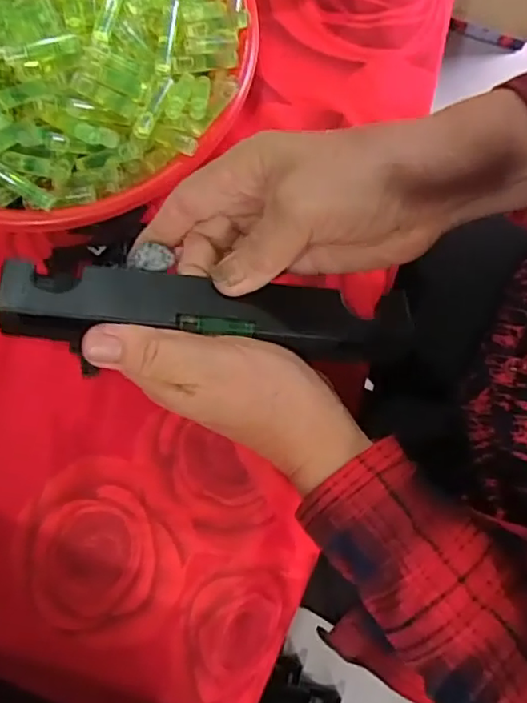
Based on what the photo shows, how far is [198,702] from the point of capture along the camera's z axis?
321 mm

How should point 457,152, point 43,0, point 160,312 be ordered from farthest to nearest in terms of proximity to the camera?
1. point 43,0
2. point 160,312
3. point 457,152

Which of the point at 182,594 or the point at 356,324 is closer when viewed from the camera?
the point at 356,324

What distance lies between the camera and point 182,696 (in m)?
0.32

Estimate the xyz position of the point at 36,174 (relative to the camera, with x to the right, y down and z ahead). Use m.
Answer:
(-0.128, -0.100, 0.338)

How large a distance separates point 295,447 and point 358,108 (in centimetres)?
23.6

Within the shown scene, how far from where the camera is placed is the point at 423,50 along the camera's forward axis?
1.402 ft

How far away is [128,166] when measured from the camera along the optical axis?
1.130 ft

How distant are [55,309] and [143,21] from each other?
0.19 metres

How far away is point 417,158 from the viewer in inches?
9.76

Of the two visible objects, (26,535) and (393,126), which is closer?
(393,126)

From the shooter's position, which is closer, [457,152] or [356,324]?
[457,152]

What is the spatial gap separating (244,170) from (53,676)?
277 mm

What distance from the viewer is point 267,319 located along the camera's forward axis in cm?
28.8

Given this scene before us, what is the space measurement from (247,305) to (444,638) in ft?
0.56

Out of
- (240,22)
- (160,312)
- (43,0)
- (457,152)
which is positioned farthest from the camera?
(240,22)

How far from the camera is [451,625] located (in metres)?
0.26

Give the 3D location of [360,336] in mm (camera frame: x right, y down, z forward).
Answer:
(47, -7, 294)

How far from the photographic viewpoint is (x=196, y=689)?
320 millimetres

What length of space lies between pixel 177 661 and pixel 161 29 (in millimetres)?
354

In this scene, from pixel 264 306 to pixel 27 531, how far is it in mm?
182

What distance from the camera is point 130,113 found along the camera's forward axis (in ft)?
1.11

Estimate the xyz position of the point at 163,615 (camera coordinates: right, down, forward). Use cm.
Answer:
(-5.3, 14.1, 32.6)
